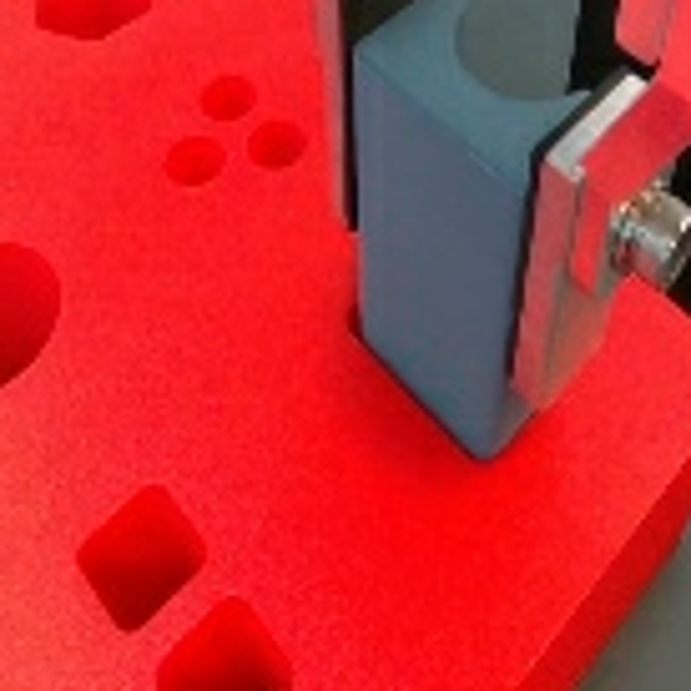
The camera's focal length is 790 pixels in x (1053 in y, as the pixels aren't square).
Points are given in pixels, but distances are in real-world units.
Q1. How far is the spot at pixel (441, 617) to the spot at pixel (98, 350)?
A1. 8.2 cm

Q2. What is the Euclidean distance between the spot at pixel (380, 486) and the spot at pixel (320, 113)?
A2. 8.7 cm

Q3. Measure the straight-line distance from the spot at pixel (113, 476) to the spot at pixel (587, 32).
A3. 15.6 cm

Q4. Please verify whether the lens is less than 7 cm from the spot at pixel (330, 133). (yes/no)
A4. No

